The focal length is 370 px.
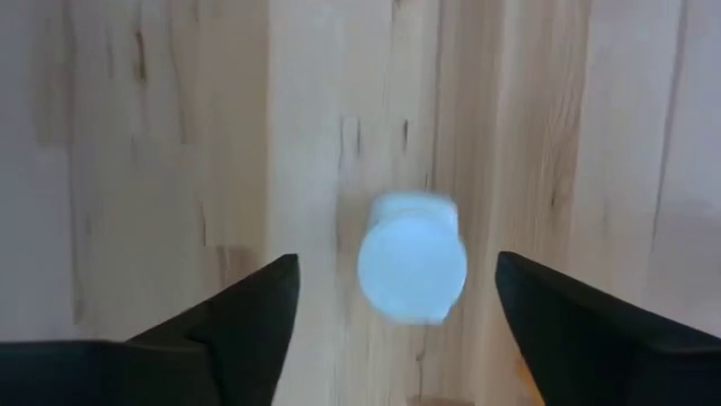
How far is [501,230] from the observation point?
0.20 metres

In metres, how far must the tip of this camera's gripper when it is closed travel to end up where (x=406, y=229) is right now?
0.02

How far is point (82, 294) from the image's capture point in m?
0.24

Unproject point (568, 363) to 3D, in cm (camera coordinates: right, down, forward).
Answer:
(4.2, 3.2, 7.4)

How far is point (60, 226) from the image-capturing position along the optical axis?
0.23m

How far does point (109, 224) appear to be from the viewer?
0.755ft

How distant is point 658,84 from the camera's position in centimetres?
18.8

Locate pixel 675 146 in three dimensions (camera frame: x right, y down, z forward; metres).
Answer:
(0.164, -0.032, 0.190)

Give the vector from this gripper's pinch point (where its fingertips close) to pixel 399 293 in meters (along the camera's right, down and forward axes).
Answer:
(0.002, 0.012, 0.020)

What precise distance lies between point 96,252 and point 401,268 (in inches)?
8.41

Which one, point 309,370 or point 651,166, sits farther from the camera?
point 309,370

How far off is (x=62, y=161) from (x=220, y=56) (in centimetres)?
12.5

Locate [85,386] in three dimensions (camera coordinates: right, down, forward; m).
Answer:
(-0.029, 0.018, 0.037)

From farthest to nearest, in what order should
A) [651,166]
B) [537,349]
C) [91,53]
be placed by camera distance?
[91,53], [651,166], [537,349]

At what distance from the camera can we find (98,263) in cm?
23.3

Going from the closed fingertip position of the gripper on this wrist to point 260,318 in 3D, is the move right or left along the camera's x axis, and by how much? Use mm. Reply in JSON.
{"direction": "left", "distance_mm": 32}

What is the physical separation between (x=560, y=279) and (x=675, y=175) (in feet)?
0.54

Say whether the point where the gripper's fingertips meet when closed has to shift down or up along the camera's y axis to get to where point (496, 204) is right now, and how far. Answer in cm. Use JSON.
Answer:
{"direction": "up", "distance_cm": 2.0}

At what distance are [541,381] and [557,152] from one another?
14.7 centimetres

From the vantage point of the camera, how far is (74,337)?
0.24 meters

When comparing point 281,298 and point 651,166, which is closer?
point 281,298

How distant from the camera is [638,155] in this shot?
192 millimetres

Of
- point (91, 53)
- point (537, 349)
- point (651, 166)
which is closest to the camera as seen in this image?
point (537, 349)

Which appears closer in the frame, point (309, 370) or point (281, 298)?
point (281, 298)

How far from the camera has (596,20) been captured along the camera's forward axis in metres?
0.19

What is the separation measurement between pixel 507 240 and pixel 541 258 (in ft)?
0.07

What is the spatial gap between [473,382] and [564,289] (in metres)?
0.16
